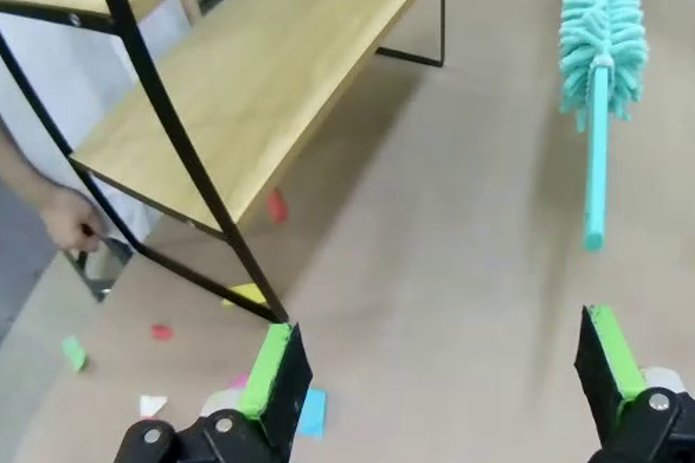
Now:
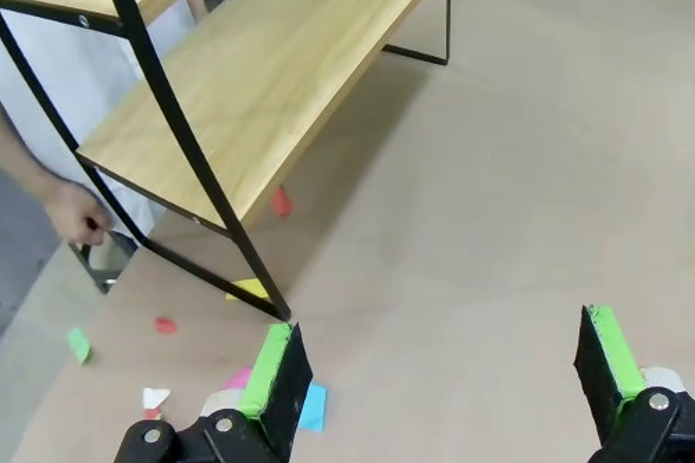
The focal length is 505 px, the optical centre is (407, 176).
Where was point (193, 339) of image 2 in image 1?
[190, 346]
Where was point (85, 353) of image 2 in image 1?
[81, 362]
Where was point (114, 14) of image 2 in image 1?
[106, 11]
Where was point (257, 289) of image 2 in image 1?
[254, 295]
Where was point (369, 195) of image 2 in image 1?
[365, 198]
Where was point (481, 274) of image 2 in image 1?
[480, 275]
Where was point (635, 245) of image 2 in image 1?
[635, 243]
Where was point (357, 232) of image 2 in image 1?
[355, 235]
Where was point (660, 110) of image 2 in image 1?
[657, 108]
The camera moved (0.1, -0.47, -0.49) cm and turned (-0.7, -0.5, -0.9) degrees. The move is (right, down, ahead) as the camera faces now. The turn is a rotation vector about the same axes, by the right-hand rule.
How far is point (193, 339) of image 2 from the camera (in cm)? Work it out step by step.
Same point in image 1: (190, 346)
Lens distortion: too large to triangulate
Estimated depth: about 45.0 cm
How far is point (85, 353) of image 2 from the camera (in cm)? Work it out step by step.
Same point in image 1: (81, 362)
Lens distortion: too large to triangulate
Estimated depth: about 43.3 cm
